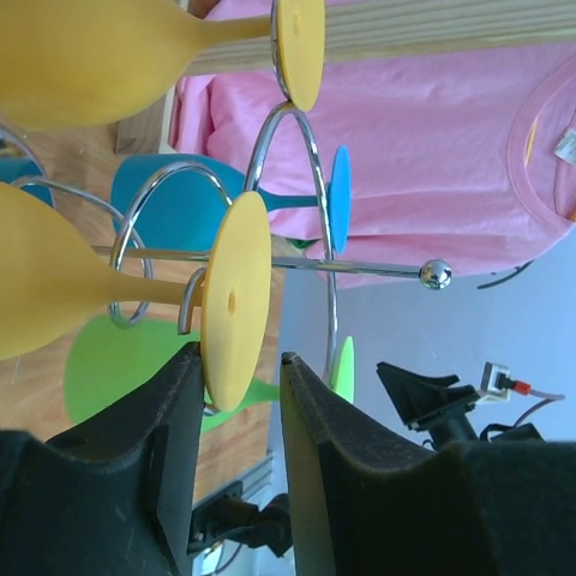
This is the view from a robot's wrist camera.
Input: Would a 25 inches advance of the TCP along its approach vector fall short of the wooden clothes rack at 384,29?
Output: nope
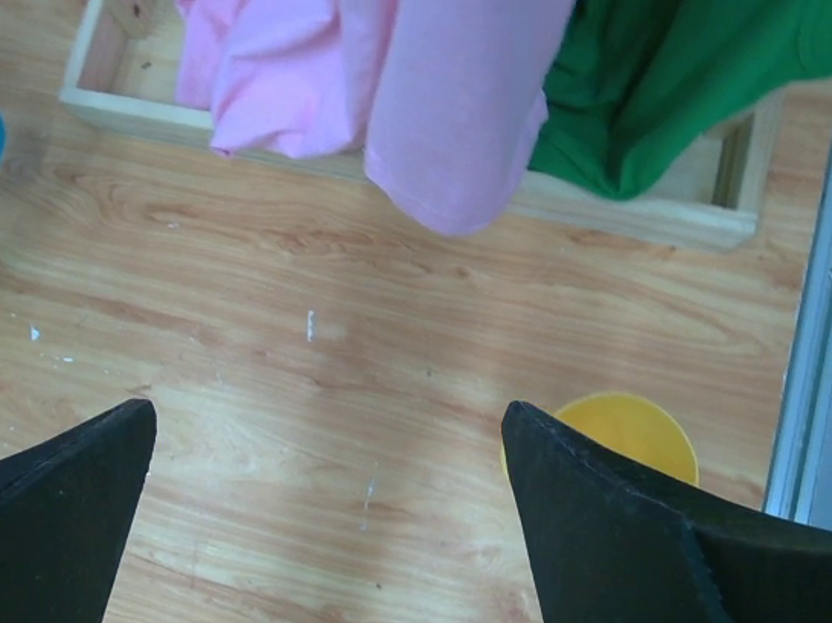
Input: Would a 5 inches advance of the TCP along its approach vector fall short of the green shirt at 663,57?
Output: yep
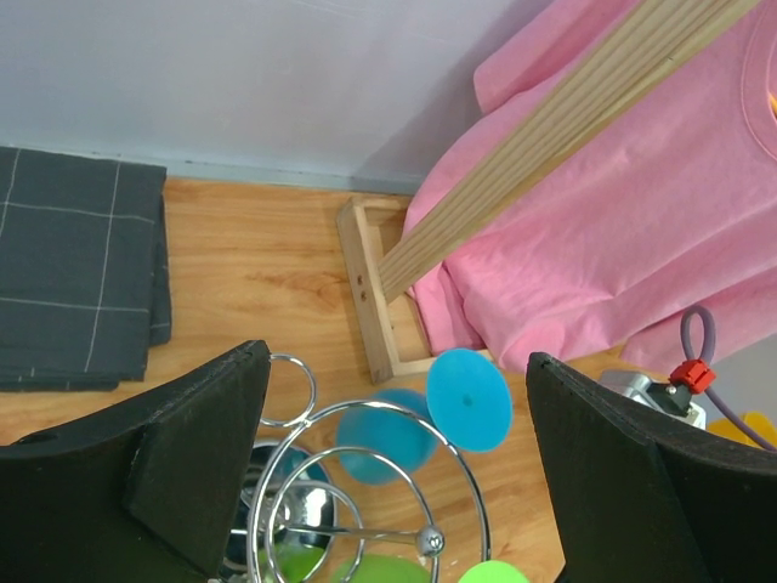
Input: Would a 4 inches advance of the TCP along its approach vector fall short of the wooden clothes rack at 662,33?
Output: yep
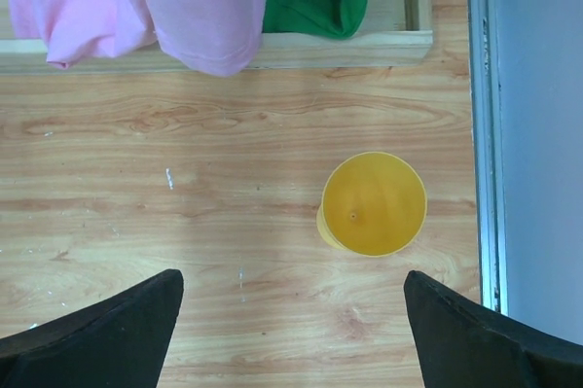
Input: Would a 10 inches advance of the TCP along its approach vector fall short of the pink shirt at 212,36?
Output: nope
